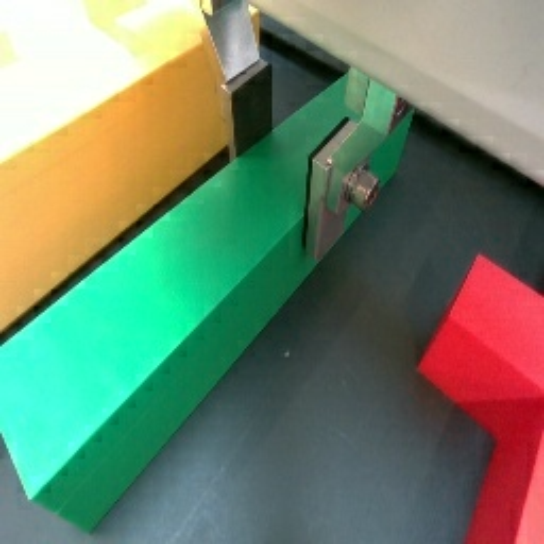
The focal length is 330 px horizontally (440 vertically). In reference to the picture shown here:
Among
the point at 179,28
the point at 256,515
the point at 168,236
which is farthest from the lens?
the point at 179,28

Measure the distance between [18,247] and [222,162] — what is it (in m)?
0.11

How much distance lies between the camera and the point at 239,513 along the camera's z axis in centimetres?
11.0

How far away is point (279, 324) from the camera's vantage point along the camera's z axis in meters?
0.15

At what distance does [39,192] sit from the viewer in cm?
12.5

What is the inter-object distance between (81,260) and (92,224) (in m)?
0.01

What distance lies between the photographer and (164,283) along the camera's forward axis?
0.12 metres

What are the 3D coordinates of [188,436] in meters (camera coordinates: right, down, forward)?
(-0.029, 0.046, 0.122)

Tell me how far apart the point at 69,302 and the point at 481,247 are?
19.1 centimetres

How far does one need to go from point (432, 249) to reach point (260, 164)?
0.310 feet

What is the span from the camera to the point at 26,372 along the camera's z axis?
3.95 inches

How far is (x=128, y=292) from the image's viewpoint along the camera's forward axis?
0.12 meters

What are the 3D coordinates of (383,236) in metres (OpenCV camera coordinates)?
(0.062, -0.014, 0.174)

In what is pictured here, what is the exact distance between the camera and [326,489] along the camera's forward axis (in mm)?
115

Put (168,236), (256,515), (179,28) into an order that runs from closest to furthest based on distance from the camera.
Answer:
1. (256,515)
2. (168,236)
3. (179,28)

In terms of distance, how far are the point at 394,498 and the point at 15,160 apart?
15.8cm

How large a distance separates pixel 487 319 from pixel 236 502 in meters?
0.10

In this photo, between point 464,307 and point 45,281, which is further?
point 45,281

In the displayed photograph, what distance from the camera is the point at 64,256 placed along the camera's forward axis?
0.14 m

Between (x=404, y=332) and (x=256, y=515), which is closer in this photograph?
(x=256, y=515)

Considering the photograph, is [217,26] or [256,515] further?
[217,26]

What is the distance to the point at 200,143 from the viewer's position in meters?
0.18

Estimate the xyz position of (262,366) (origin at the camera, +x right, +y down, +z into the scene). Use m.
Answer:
(-0.001, 0.029, 0.136)
